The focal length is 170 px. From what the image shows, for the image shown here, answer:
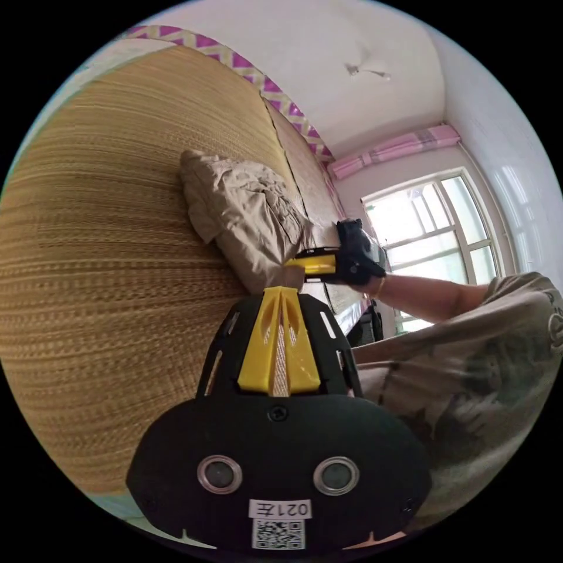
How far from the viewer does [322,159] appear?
2.224 m

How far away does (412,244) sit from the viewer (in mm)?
2091

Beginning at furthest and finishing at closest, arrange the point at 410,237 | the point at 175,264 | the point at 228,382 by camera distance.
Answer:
the point at 410,237 > the point at 175,264 > the point at 228,382

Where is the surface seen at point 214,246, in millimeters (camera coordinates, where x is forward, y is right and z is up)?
(303, -134, 80)

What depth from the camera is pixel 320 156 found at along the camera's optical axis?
2.165 meters

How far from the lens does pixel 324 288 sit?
710mm

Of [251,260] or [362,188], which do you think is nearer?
[251,260]

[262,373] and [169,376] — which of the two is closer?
[262,373]

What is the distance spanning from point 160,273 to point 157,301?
1.67 inches

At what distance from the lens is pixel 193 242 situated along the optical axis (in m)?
0.267

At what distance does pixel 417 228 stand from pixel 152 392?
125.57 inches

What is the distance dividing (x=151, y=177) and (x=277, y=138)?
96.9 cm

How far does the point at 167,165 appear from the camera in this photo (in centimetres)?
23.4

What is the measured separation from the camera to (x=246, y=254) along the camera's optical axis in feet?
0.944

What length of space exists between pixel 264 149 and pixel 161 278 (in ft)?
2.410

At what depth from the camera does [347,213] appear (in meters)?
2.341

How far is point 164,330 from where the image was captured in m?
0.198

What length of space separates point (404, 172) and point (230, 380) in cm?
317.2

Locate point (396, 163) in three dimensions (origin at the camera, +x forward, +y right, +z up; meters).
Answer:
(1.830, 1.809, 1.976)

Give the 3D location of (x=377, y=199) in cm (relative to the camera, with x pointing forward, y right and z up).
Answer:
(217.5, 151.1, 139.7)

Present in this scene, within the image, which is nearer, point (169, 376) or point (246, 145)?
point (169, 376)

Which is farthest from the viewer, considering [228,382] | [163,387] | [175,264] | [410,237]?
[410,237]

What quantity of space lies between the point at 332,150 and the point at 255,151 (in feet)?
8.107
